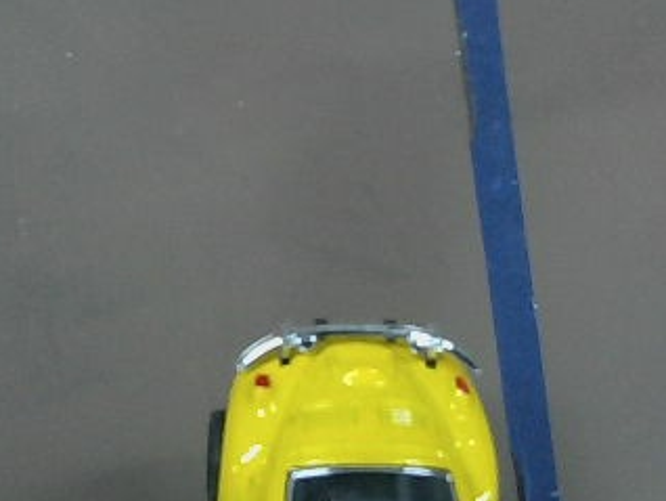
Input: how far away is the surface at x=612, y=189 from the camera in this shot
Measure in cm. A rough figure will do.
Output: Approx. 22 centimetres
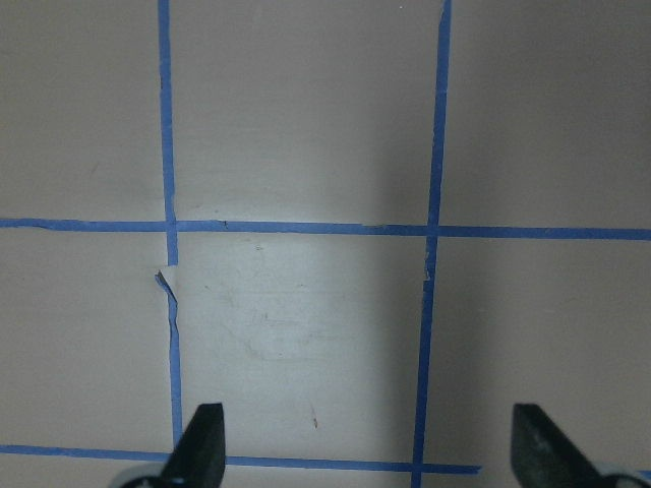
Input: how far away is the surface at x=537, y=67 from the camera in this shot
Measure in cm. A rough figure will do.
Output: Approx. 40 centimetres
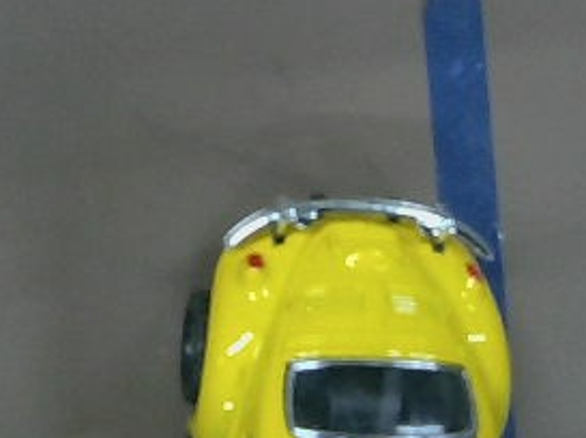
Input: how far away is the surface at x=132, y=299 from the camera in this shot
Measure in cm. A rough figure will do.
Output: Approx. 16 centimetres
